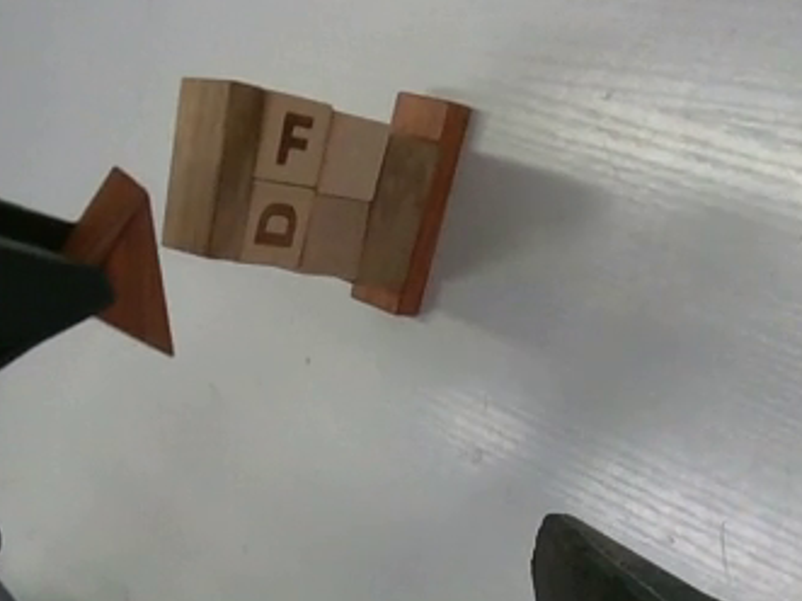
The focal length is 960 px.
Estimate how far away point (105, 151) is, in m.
0.596
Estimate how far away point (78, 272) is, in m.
0.279
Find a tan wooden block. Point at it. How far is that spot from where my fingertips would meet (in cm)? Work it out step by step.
Where the fingertips would meet: pixel (258, 532), depth ≈ 14.9 cm
Tan wooden block: pixel (299, 122), depth ≈ 33.4 cm
Forward = object depth − fingertip depth = 33.4 − 14.9 = 18.5 cm
Right of the fingertips ≈ 0.7 cm
Down from the fingertips ≈ -12.1 cm
Distance = √(forward² + right² + down²) = √(18.5² + 0.7² + (-12.1)²) = 22.1 cm
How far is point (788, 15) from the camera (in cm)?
29.5
